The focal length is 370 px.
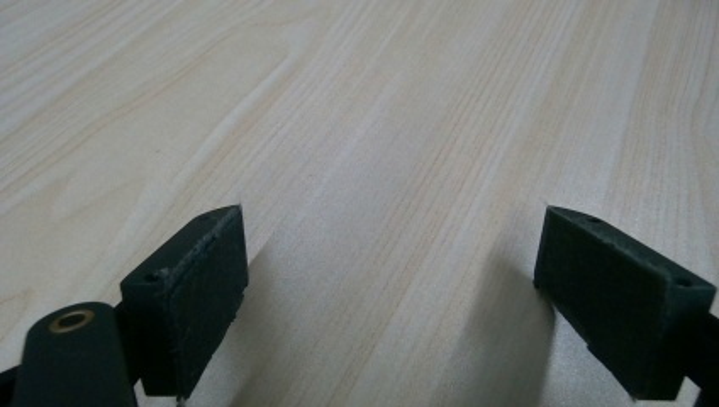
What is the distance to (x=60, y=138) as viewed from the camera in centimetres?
12.6

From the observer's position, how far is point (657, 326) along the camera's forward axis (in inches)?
2.41

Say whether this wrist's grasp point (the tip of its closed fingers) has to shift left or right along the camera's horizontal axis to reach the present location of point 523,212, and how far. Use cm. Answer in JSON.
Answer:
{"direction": "right", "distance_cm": 4.1}

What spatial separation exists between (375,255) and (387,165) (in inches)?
1.23

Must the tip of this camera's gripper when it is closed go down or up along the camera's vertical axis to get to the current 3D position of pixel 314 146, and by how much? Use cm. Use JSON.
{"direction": "up", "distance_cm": 2.7}

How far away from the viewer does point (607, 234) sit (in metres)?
0.073

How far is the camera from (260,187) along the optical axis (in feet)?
0.385

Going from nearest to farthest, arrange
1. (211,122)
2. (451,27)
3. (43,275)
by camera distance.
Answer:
(43,275)
(211,122)
(451,27)

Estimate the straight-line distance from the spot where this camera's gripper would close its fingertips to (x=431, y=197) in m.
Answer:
0.016

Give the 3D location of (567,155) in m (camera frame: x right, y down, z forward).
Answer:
(0.070, -0.016, 0.124)

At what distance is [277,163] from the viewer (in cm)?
12.2

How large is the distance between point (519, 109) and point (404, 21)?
6.2cm

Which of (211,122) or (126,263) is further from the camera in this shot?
(211,122)

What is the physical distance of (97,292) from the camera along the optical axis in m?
0.101

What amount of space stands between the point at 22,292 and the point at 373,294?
97mm

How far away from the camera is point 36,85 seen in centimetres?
13.7

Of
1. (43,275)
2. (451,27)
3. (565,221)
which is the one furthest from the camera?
(451,27)

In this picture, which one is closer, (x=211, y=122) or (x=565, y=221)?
(x=565, y=221)

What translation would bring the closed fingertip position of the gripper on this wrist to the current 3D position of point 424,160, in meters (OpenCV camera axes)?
(0.012, -0.022, 0.009)

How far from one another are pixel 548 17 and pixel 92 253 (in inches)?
7.56

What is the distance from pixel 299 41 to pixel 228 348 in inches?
4.61

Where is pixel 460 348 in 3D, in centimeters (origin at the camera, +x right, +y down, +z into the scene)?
(2.6, 3.8, 9.6)

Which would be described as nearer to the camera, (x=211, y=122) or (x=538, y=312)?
(x=538, y=312)

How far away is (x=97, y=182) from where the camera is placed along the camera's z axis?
118 mm

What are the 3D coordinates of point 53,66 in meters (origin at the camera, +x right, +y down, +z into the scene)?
(-0.118, -0.053, 0.141)

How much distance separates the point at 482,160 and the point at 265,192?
72mm

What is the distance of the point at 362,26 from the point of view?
0.154 metres
